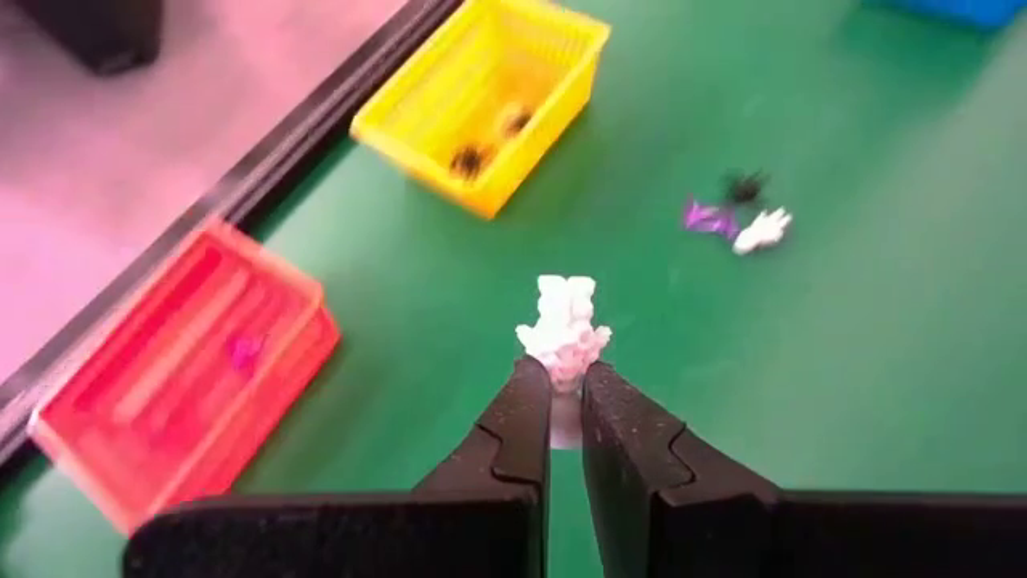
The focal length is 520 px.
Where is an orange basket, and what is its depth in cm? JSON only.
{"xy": [154, 424], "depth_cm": 34.0}
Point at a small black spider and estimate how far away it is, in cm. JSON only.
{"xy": [743, 185], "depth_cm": 34.4}
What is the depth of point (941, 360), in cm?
28.1
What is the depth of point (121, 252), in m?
1.578
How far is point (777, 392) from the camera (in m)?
0.288
